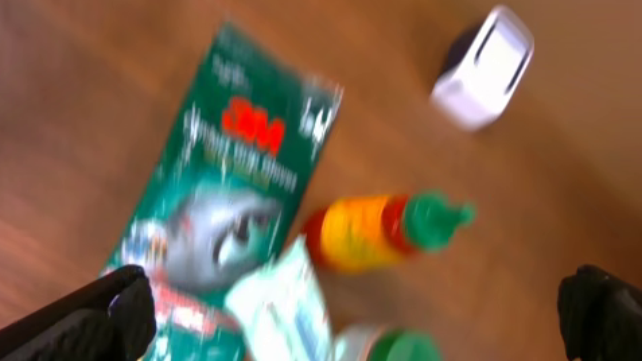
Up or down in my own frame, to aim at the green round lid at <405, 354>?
down
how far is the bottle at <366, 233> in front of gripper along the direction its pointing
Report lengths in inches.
7.6
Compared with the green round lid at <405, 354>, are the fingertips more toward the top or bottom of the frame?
top
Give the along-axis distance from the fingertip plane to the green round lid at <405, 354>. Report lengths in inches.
6.3
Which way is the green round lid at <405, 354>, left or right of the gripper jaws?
right
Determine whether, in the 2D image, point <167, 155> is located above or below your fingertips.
above
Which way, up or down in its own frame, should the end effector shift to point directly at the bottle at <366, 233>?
down
